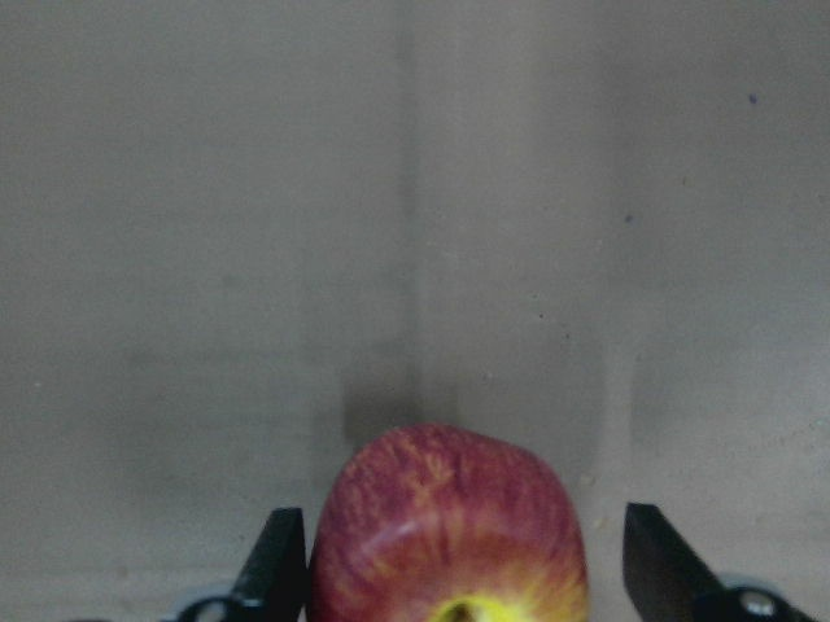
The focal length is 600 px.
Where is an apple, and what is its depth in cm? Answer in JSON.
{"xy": [448, 525], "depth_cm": 11.5}
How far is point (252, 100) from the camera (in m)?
0.162
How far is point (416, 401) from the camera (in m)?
0.174
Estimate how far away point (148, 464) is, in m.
0.172
